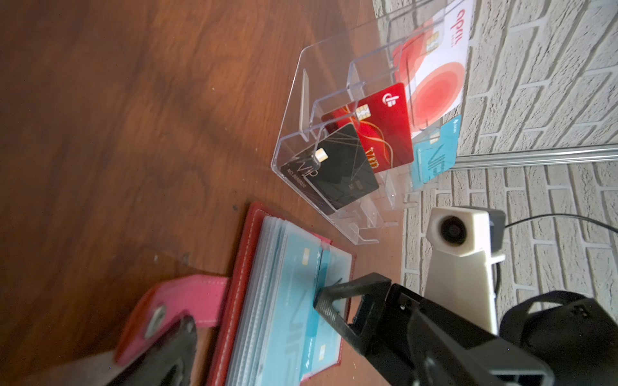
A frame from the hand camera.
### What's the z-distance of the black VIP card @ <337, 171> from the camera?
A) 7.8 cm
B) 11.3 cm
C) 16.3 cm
C

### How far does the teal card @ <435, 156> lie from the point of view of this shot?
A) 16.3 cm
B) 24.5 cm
B

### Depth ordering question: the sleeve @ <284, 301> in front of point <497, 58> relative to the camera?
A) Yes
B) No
A

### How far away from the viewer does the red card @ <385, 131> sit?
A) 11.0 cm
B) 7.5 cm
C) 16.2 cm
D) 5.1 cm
C

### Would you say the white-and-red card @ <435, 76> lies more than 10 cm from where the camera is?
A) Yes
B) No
A

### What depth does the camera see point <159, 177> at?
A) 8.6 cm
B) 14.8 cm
A

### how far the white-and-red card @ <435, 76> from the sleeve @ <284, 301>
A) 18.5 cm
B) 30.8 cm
A

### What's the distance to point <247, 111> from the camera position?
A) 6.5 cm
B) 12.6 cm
B

